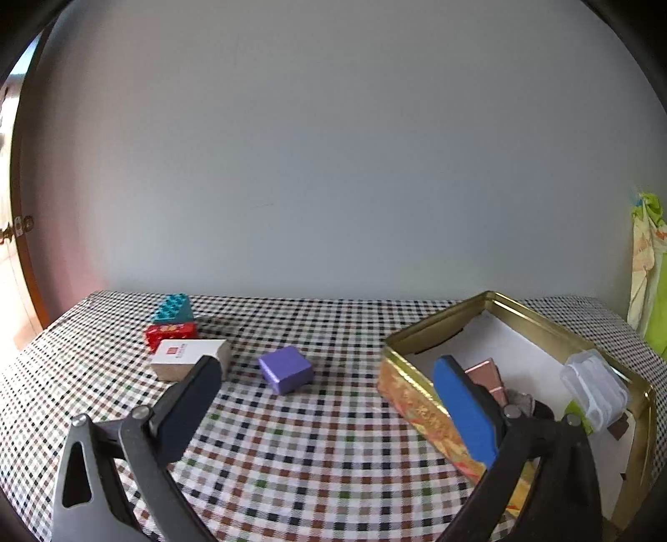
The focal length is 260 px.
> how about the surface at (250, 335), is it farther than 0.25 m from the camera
yep
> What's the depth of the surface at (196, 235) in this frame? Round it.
43 cm
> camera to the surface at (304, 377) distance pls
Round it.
26 cm
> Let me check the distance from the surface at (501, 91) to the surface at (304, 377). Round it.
53 cm
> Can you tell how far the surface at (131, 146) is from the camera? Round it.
36 cm
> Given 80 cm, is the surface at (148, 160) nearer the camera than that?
yep
